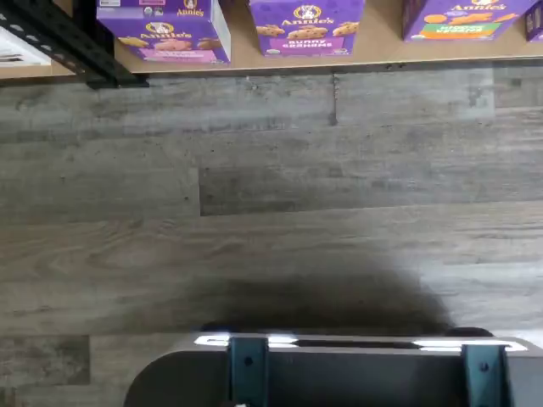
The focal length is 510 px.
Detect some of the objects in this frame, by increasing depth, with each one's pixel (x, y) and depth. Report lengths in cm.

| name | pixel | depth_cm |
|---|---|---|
| purple cracker box | [160, 30] | 65.5 |
| black metal shelf post | [80, 44] | 68.2 |
| purple cracker box | [284, 28] | 68.6 |

